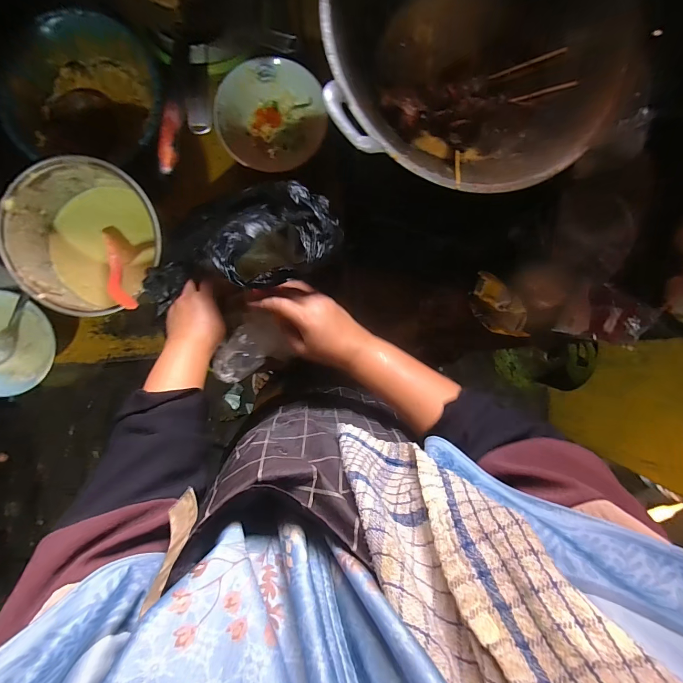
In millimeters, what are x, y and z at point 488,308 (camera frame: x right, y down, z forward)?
(261, -58, 620)

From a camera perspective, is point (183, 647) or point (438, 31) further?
point (438, 31)

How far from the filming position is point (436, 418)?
352 millimetres

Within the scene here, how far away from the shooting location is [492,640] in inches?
5.33

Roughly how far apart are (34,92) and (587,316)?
98.1cm

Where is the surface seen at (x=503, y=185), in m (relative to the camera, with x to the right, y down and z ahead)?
(0.193, -0.185, 0.417)

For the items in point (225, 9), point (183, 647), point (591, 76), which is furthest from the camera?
point (225, 9)

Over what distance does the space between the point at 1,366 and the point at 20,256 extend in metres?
0.198

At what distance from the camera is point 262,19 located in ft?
1.672

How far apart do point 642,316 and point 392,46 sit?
1.955 feet

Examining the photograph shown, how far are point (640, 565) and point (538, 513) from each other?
0.057 m

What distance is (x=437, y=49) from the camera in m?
0.464

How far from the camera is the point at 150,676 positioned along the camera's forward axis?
0.141m

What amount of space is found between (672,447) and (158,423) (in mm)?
1111

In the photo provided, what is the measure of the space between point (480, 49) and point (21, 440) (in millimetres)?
1643

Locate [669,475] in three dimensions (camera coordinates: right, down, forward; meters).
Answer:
(0.802, 0.328, 0.858)

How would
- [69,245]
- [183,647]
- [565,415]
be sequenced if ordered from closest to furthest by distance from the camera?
[183,647] → [69,245] → [565,415]

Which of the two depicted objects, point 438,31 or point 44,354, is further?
point 44,354

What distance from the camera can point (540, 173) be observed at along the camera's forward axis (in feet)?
1.386

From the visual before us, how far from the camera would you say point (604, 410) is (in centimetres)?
103.2

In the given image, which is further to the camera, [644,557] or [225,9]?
[225,9]

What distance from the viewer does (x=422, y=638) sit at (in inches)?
5.59

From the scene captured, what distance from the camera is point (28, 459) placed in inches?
48.27
